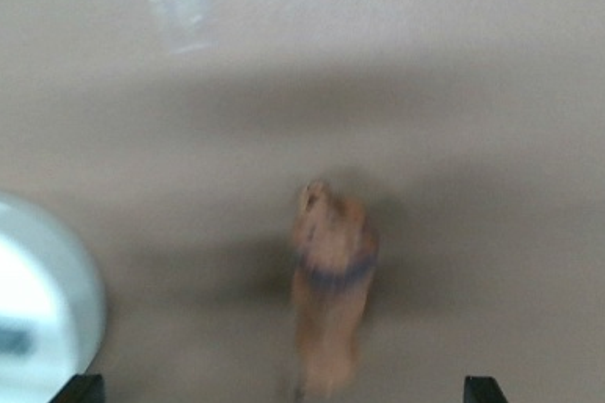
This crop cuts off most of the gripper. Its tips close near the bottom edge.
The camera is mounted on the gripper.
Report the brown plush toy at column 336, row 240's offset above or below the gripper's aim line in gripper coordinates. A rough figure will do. You'd move 3 centimeters up.
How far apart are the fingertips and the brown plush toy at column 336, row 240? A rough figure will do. 6 centimeters from the fingertips.
